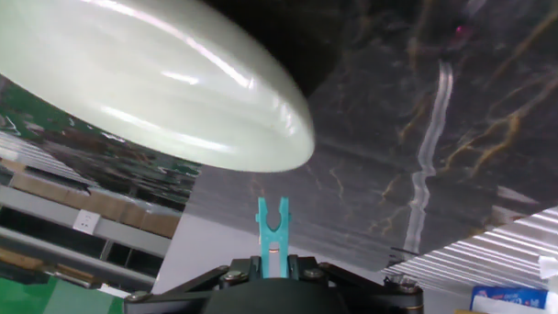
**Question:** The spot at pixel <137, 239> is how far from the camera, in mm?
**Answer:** 2027mm

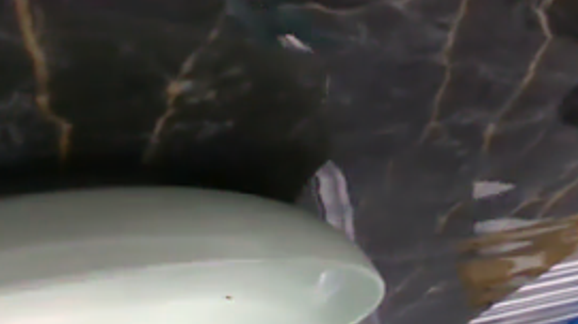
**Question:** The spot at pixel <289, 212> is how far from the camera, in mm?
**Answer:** 237mm

